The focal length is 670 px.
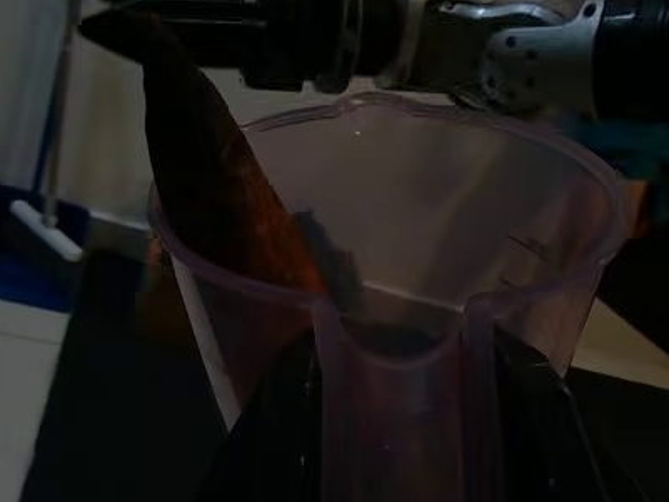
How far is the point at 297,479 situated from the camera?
0.232 ft

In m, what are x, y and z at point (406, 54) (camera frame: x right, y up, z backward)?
(0.039, 0.106, -0.363)

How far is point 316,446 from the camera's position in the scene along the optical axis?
0.251 feet

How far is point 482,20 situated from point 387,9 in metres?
0.050

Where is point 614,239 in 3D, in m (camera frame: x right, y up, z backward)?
(0.050, 0.002, -0.118)

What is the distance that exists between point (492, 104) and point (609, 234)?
0.850 feet

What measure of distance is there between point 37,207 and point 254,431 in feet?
3.587

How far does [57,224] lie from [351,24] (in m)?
0.864

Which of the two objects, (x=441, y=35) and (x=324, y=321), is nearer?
(x=324, y=321)

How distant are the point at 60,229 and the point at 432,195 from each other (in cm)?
100.0

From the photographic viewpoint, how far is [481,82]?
0.362 m

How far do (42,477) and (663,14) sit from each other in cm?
88.8

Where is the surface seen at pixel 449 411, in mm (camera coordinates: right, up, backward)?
(16, -22, -90)

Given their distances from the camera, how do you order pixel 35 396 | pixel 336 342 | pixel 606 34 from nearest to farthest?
pixel 336 342
pixel 606 34
pixel 35 396

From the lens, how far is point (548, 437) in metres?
0.073

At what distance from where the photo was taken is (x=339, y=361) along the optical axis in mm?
88

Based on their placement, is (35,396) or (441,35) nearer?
(441,35)

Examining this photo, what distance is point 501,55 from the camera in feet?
1.131

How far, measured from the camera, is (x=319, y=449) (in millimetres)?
77

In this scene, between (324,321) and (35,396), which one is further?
(35,396)

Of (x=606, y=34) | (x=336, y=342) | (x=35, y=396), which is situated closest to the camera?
(x=336, y=342)

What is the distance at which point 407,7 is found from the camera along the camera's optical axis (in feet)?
1.151

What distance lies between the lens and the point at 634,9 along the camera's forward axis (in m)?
0.305
